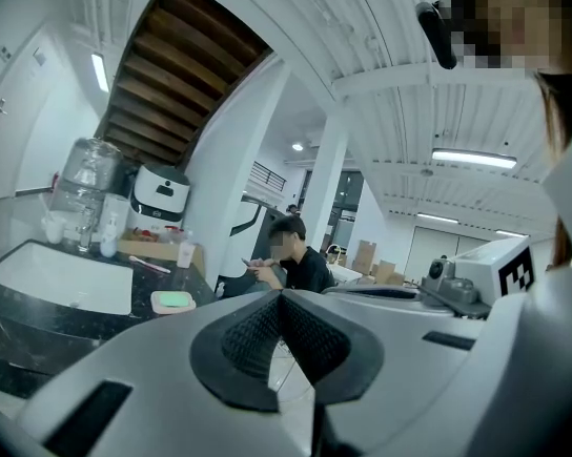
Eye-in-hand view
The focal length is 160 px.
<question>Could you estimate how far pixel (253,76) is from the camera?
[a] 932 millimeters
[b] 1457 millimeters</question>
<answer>b</answer>
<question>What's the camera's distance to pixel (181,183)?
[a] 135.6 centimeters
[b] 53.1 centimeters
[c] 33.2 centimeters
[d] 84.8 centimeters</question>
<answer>a</answer>
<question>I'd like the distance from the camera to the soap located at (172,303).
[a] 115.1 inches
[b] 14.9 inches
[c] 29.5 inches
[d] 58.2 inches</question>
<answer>b</answer>
